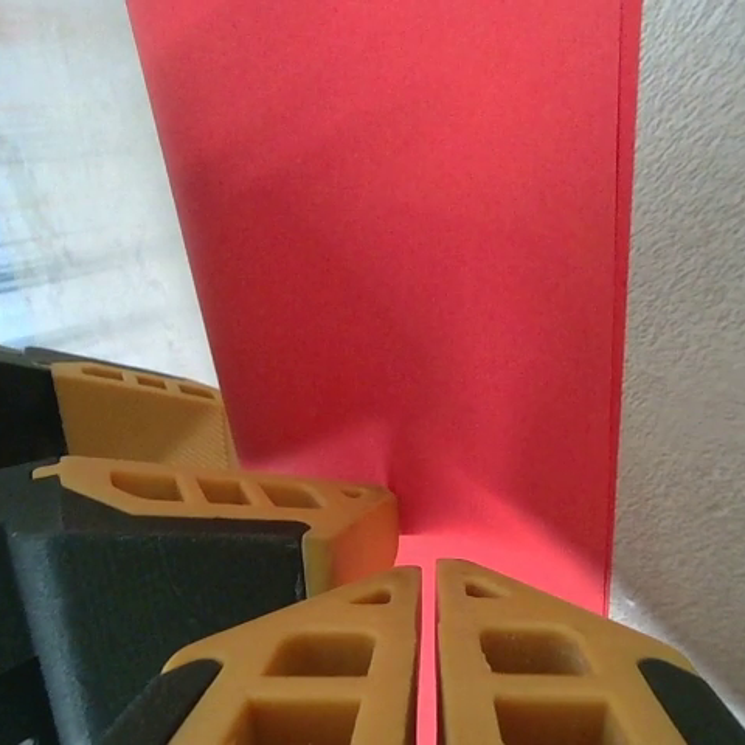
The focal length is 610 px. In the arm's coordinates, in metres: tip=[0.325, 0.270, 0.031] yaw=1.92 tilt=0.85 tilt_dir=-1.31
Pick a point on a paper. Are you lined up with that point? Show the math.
Paper: pixel (399, 264)
Going straight down, the gripper lands at: (511, 538)
Error right in the image ~ -0.025 m
Error up in the image ~ 0.044 m
Image right, in the arm's axes = (cos(yaw), sin(yaw)) = (cos(1.92), sin(1.92)) = (-0.342, 0.940)
Image up, in the arm's axes = (-sin(yaw), cos(yaw)) = (-0.940, -0.342)
Move = error right * image right + error up * image up = -0.025 * (-0.342, 0.940) + 0.044 * (-0.940, -0.342) = (-0.033, -0.039) m
Goal = tip + move = (0.325, 0.270) + (-0.033, -0.039) = (0.292, 0.231) m
Distance to move = sqrt((-0.033)**2 + (-0.039)**2) = 0.051 m
Lined up (within 0.02 m)? 0.051 >= 0.02, so no
